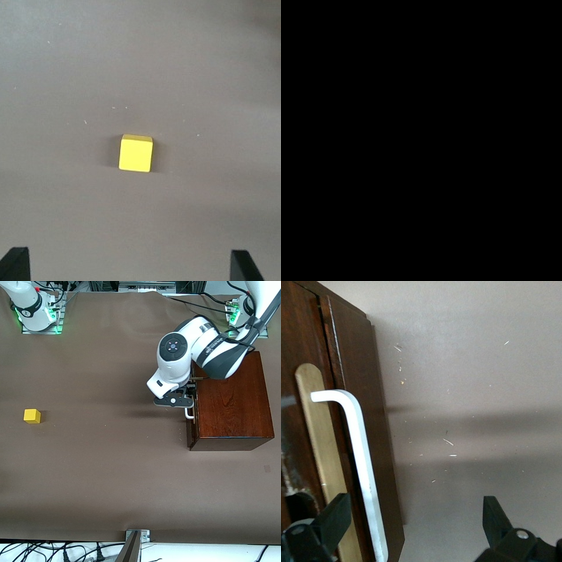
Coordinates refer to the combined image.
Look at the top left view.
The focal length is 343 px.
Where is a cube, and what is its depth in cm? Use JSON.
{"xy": [134, 154], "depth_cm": 54.8}
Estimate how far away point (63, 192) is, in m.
0.606
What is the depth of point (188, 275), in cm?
63.8
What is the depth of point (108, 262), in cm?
63.1
